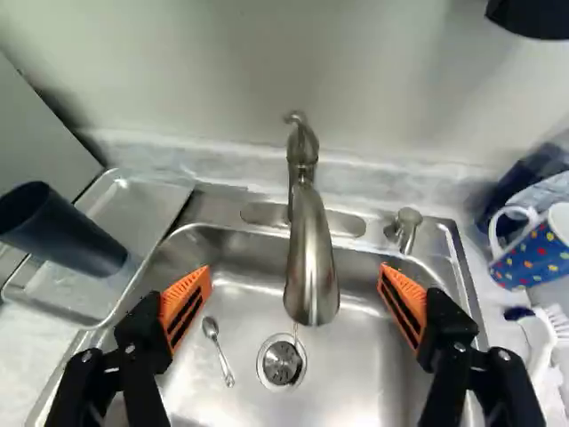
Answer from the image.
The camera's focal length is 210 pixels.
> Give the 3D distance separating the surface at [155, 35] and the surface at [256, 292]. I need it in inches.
21.4 inches
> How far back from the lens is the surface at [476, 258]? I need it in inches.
15.3 inches
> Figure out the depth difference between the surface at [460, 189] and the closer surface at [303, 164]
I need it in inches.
4.0 inches
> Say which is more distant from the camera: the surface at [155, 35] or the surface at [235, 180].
the surface at [235, 180]
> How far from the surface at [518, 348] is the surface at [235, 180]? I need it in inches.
23.5 inches
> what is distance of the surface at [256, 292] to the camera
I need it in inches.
22.2 inches
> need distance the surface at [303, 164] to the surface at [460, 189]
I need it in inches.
12.7 inches
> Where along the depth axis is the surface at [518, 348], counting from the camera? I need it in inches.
12.5 inches
